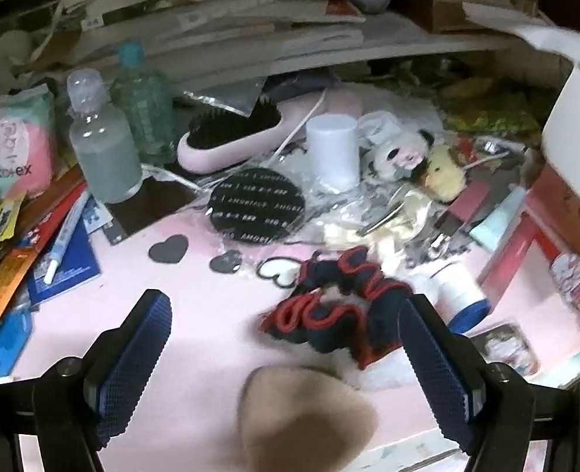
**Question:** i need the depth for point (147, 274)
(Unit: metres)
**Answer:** 0.226

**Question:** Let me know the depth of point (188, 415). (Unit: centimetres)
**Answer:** 16.6

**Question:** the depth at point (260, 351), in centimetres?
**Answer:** 19.5

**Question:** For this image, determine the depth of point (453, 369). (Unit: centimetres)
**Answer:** 7.6

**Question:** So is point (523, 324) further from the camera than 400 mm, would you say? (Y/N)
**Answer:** N

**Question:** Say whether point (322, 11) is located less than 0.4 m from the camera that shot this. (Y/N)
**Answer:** Y

